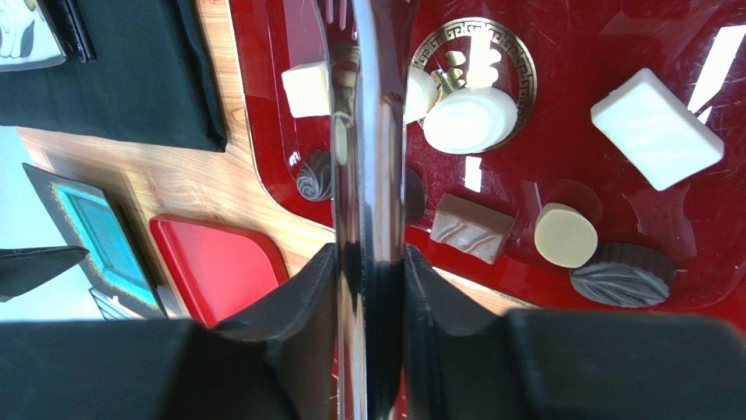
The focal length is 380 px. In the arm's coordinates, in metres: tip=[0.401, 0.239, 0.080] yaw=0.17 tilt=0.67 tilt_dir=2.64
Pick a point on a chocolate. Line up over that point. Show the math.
Chocolate: pixel (472, 228)
Where the gripper would land: (427, 197)
Offset right in the image ≈ 0.029 m
Offset up in the image ≈ -0.002 m
Image right, in the arm's axes = (cos(yaw), sin(yaw)) = (cos(0.17), sin(0.17)) = (0.986, 0.169)
Image up, in the arm's axes = (-sin(yaw), cos(yaw)) = (-0.169, 0.986)
Move = offset right × image right + offset up × image up = 0.029 × (0.986, 0.169) + (-0.002) × (-0.169, 0.986) = (0.029, 0.003) m
New position = tip + move = (0.401, 0.239) + (0.029, 0.003) = (0.430, 0.242) m
Length of the move = √(0.029² + 0.003²) = 0.029 m
Already lined up (within 0.02 m)? 0.029 ≥ 0.02, so no
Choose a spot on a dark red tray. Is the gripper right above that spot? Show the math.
Dark red tray: pixel (591, 39)
Where the gripper would land: (427, 197)
Offset right in the image ≈ 0.058 m
Offset up in the image ≈ 0.075 m
Image right, in the arm's axes = (cos(yaw), sin(yaw)) = (cos(0.17), sin(0.17)) = (0.986, 0.169)
Image up, in the arm's axes = (-sin(yaw), cos(yaw)) = (-0.169, 0.986)
Move = offset right × image right + offset up × image up = 0.058 × (0.986, 0.169) + 0.075 × (-0.169, 0.986) = (0.045, 0.084) m
New position = tip + move = (0.401, 0.239) + (0.045, 0.084) = (0.446, 0.323) m
Length of the move = √(0.045² + 0.084²) = 0.095 m
Lined up (within 0.02 m)? 0.095 ≥ 0.02, so no
